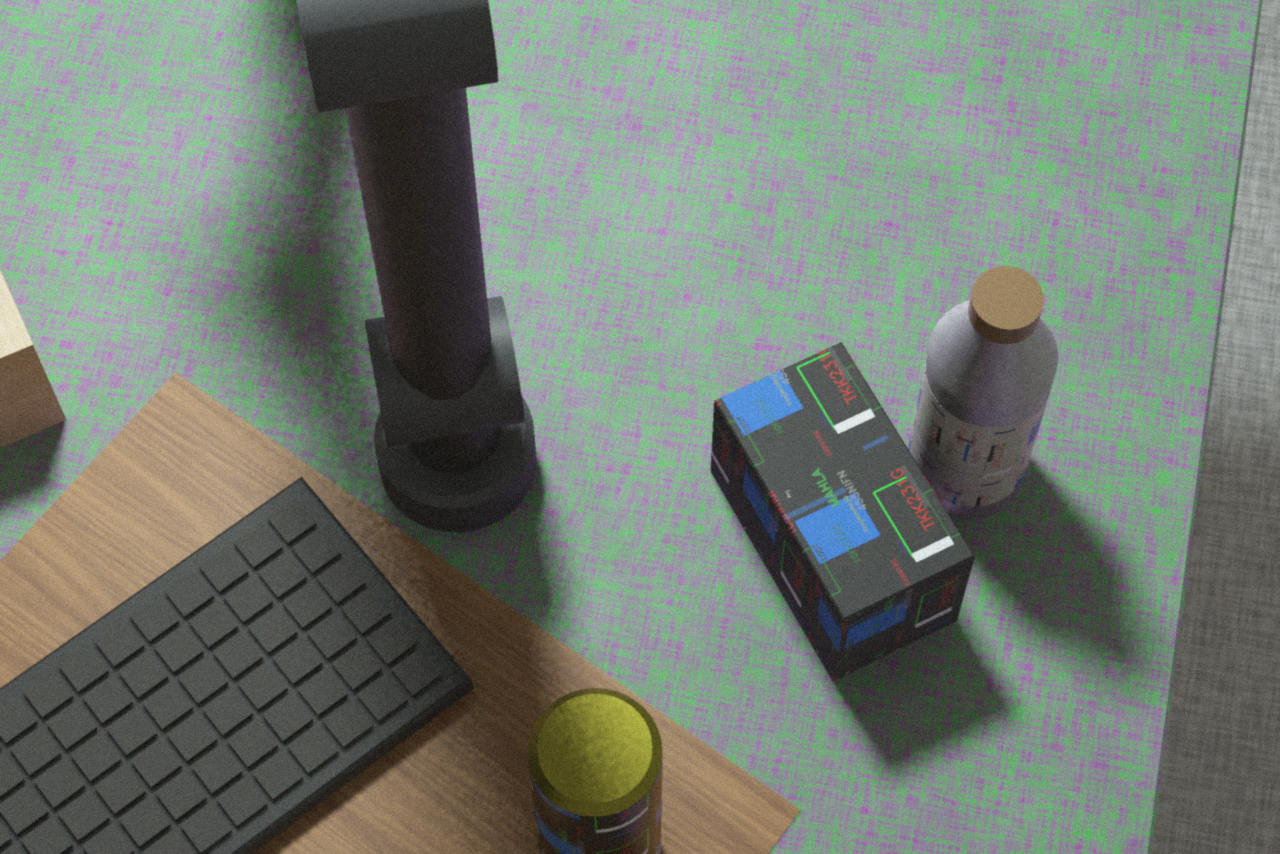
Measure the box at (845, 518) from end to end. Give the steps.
Actual size ~ 13.7 cm
Opposite edges: (763, 378), (916, 640)
Size in the image = sqrt((916 - 763)**2 + (640 - 378)**2) = 303 px
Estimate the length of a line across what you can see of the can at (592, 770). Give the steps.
Actual size ~ 5.2 cm
Opposite edges: (529, 770), (661, 770)
Size in the image = 661 - 529 = 132 px
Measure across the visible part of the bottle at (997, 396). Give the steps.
Actual size ~ 5.4 cm
Opposite edges: (923, 375), (1044, 409)
Size in the image = sqrt((1044 - 923)**2 + (409 - 375)**2) = 126 px
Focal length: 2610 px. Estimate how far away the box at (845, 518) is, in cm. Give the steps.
Depth = focal length * actual size / size in the image = 2610 * 13.7 / 303 = 118.0 cm
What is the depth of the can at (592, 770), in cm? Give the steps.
Depth = focal length * actual size / size in the image = 2610 * 5.2 / 132 = 102.8 cm
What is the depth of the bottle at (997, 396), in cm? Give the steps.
Depth = focal length * actual size / size in the image = 2610 * 5.4 / 126 = 111.9 cm
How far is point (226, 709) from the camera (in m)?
1.152
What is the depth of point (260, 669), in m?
1.160
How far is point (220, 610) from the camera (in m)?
1.173
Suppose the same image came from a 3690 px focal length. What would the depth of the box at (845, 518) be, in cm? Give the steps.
Depth = focal length * actual size / size in the image = 3690 * 13.7 / 303 = 166.8 cm
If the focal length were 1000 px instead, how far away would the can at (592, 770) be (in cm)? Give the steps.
Depth = focal length * actual size / size in the image = 1000 * 5.2 / 132 = 39.4 cm
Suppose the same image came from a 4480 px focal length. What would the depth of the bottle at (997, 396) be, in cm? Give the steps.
Depth = focal length * actual size / size in the image = 4480 * 5.4 / 126 = 192.0 cm
